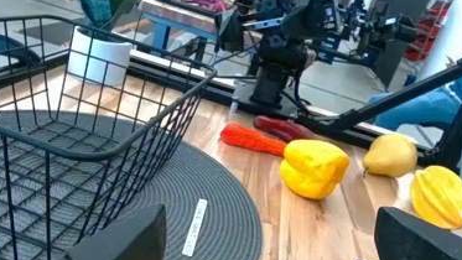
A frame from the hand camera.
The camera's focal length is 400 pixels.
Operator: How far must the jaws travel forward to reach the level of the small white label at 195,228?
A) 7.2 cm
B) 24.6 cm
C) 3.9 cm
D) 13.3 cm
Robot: B
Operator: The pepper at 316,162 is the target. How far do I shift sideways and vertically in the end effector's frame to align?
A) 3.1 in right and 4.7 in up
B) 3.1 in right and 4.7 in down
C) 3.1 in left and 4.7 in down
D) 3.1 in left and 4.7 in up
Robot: B
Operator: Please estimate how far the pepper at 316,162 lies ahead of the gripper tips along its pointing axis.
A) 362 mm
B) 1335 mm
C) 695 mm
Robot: A
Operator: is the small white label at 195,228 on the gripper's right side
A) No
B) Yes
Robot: A
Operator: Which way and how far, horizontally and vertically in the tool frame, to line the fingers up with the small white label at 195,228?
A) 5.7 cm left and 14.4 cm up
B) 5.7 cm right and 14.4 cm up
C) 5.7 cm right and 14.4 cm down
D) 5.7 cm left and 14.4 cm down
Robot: D
